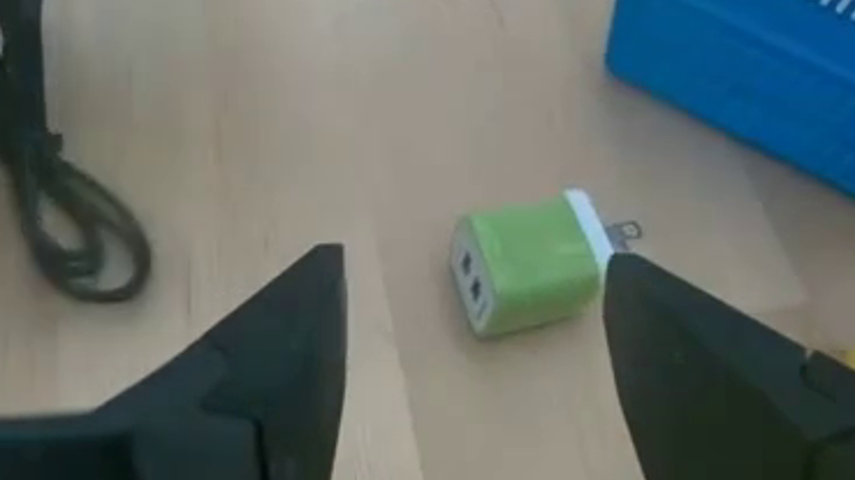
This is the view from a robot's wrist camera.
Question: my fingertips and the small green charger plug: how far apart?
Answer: 4.1 inches

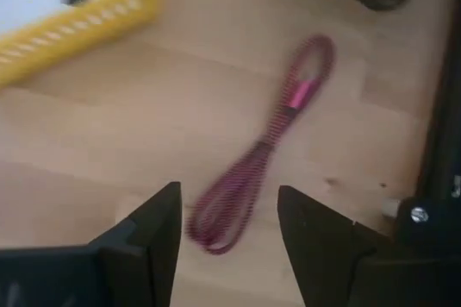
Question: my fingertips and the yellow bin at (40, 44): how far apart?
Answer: 5.1 inches

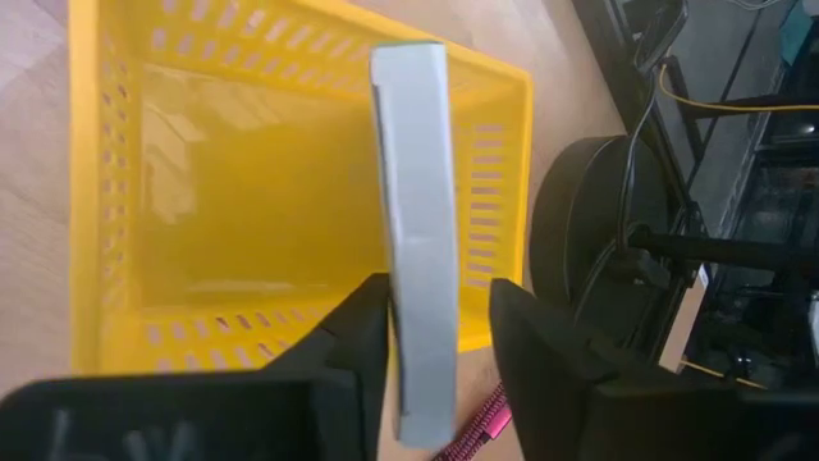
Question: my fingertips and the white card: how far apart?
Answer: 1.3 inches

